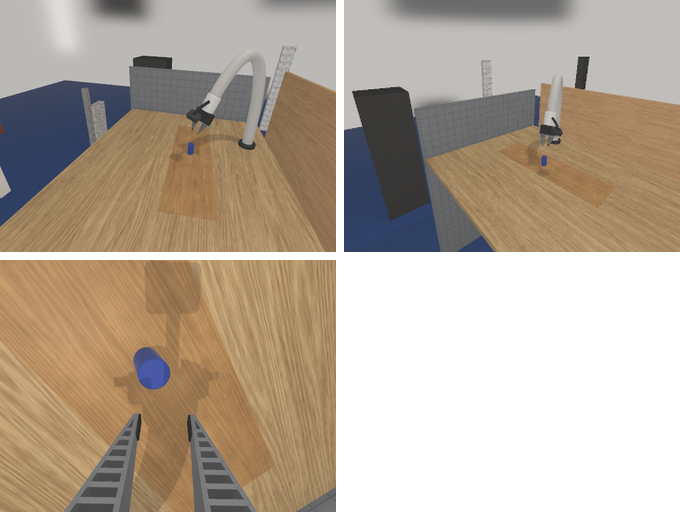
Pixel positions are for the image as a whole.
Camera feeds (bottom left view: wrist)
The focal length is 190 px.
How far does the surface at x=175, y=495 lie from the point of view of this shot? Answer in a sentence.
The surface at x=175, y=495 is at a depth of 329 millimeters.
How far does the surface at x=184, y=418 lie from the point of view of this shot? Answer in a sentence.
The surface at x=184, y=418 is at a depth of 274 millimeters.
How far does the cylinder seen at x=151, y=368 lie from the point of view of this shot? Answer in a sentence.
The cylinder seen at x=151, y=368 is at a depth of 176 millimeters.
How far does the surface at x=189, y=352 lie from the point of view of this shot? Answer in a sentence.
The surface at x=189, y=352 is at a depth of 238 millimeters.
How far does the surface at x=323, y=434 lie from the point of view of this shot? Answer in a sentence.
The surface at x=323, y=434 is at a depth of 368 millimeters.
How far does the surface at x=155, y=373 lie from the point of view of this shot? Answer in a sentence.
The surface at x=155, y=373 is at a depth of 178 millimeters.
